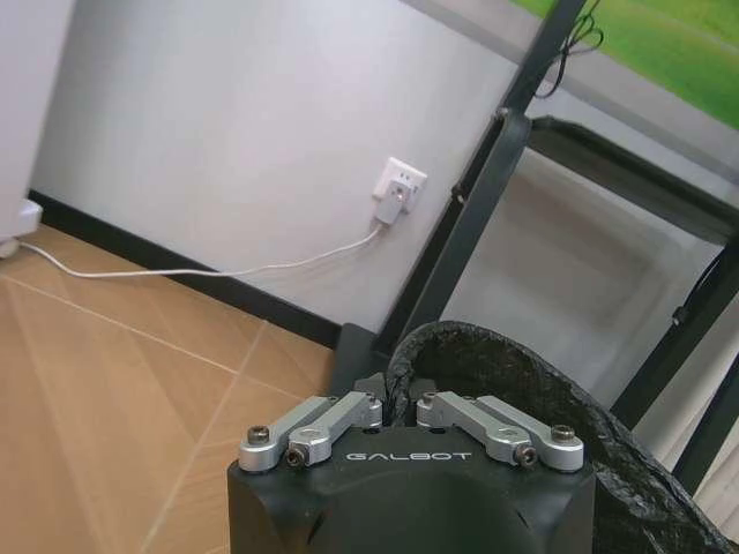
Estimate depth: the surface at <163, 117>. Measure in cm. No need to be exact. 89 centimetres
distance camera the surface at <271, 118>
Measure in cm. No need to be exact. 89 centimetres
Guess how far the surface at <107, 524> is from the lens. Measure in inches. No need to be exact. 18 inches
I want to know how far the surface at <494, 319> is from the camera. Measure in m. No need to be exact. 1.02 metres
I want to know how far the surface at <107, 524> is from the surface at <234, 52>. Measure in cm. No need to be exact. 79 centimetres
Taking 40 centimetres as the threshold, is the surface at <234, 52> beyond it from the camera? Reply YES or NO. YES
